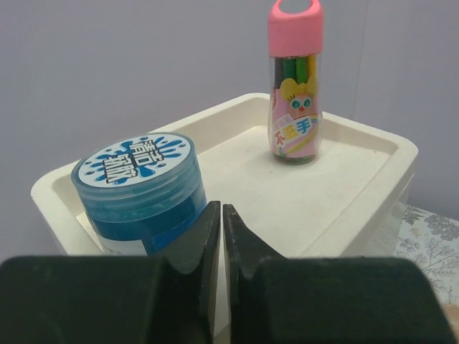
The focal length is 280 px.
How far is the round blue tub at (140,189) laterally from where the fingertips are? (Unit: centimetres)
Probably 3.5 centimetres left.
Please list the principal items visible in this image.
The image shows a white bin, a round blue tub, a clear cylindrical container with a pink top, and dark gripper fingers.
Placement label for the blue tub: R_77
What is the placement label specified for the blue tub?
R_77
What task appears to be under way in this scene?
The gripper appears to be picking up or placing containers at a white bin.
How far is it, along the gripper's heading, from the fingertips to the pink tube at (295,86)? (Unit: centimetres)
That'd be 11.8 centimetres.
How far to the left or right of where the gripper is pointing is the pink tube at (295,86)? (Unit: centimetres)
Roughly 5.9 centimetres right.
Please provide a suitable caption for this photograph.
A robotic gripper is positioned near a white bin with colourful containers.
